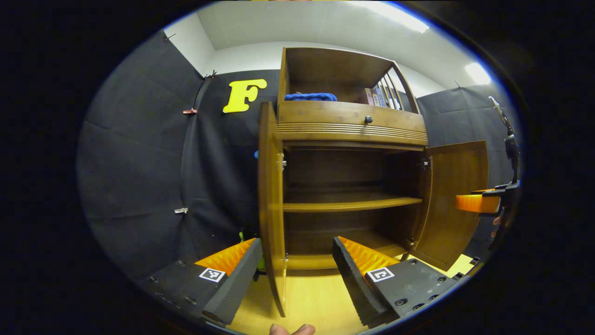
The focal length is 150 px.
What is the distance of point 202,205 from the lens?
0.798 meters

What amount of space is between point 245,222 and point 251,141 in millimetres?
580

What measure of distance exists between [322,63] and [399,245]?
1.145 m

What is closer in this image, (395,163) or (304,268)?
(304,268)

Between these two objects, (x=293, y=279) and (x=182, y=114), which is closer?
(x=293, y=279)

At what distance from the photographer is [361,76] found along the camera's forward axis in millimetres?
685

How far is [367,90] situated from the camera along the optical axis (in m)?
0.670

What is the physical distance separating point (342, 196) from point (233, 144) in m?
0.700

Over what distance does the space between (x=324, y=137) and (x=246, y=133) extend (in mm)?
592

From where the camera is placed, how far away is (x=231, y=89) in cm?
84.3

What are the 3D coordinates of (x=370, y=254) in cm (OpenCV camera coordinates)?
(6.2, 8.1, 9.5)

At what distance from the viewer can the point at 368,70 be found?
603 mm

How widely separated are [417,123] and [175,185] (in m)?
1.250

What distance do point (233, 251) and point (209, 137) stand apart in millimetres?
918

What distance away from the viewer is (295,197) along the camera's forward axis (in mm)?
633

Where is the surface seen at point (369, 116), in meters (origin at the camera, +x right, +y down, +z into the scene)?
(0.244, -0.203, 0.427)

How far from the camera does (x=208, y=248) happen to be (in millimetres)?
792

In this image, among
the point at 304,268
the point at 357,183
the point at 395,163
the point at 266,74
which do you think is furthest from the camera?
the point at 266,74

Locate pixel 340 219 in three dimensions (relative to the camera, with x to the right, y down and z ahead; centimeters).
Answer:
(26.0, 33.9, 80.6)

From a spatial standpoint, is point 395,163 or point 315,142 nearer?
point 315,142

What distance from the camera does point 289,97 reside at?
49.3cm

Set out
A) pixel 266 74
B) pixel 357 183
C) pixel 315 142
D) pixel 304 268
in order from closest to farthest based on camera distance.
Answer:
pixel 315 142 < pixel 304 268 < pixel 357 183 < pixel 266 74

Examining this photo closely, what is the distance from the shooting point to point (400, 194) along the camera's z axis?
0.568 m
